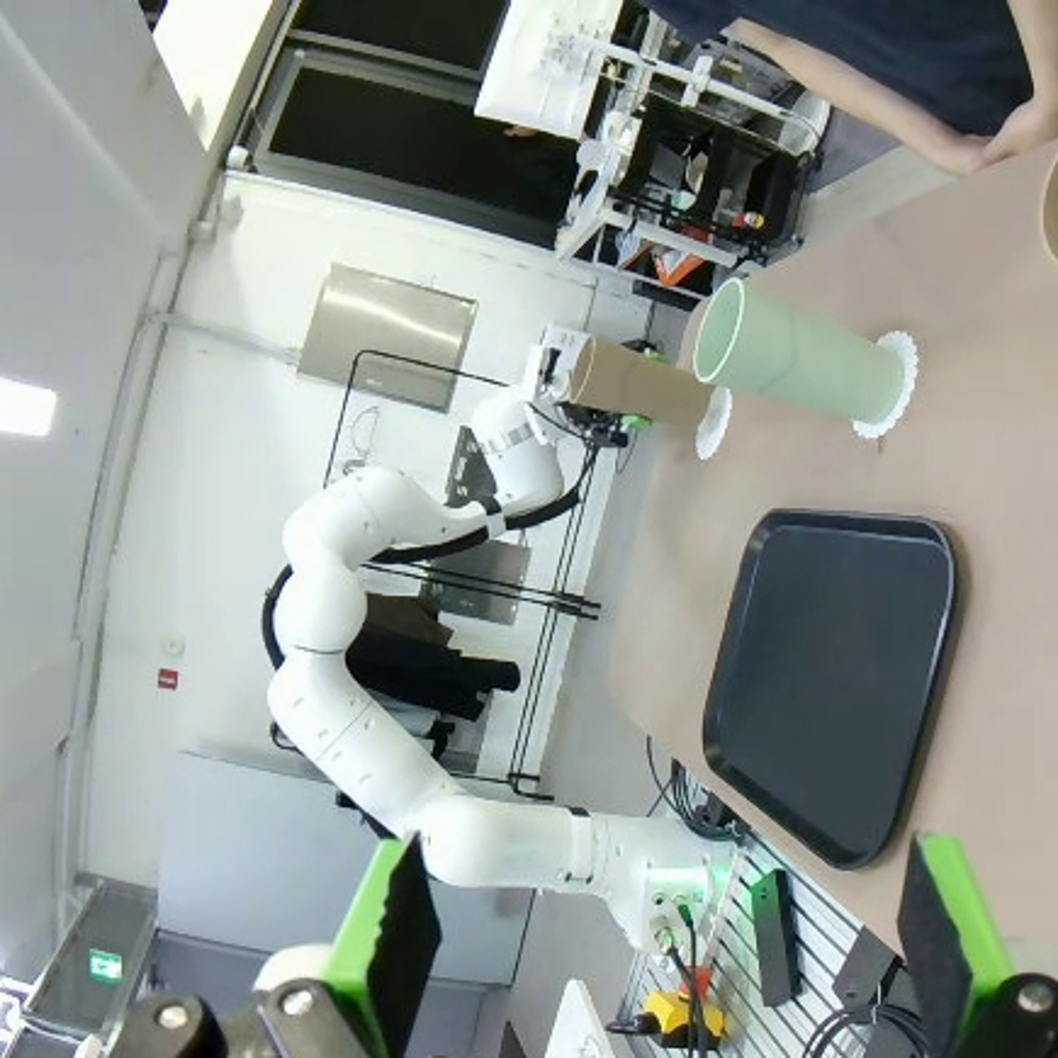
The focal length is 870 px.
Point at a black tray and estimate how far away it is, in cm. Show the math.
Position in the image: (818, 716)
Opposite edges: (789, 829), (867, 517)
Apparent size = √((867 − 789)² + (829 − 517)²) = 322 px
Actual size ≈ 26.3 cm
Distance = focal length × actual size ÷ apparent size = 870 × 26.3 ÷ 322 = 71.1 cm
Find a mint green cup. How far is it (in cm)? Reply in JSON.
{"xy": [764, 346], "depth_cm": 64.2}
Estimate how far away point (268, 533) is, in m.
4.33
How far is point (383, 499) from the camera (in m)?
1.16
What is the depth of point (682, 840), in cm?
112.0
